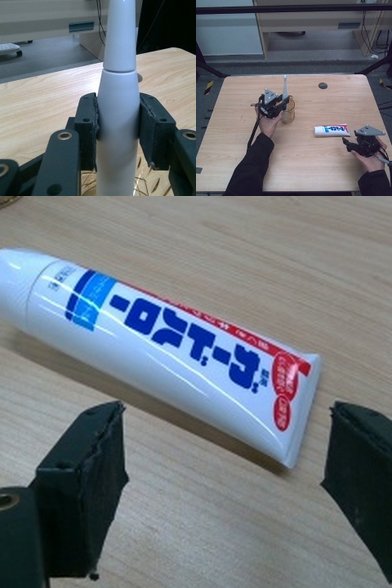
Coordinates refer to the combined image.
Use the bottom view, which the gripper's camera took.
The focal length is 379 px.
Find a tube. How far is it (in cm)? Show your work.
Position in the image: (148, 340)
Opposite edges: (132, 384), (173, 303)
Span in pixels = sqrt((173 - 132)^2 + (384 - 303)^2) = 91 px
Physical span ≈ 3.9 cm
Distance = focal length * physical span / span in pixels = 379 * 3.9 / 91 = 16.2 cm
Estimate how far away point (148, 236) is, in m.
0.244
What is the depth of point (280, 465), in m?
0.157
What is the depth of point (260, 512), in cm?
14.5
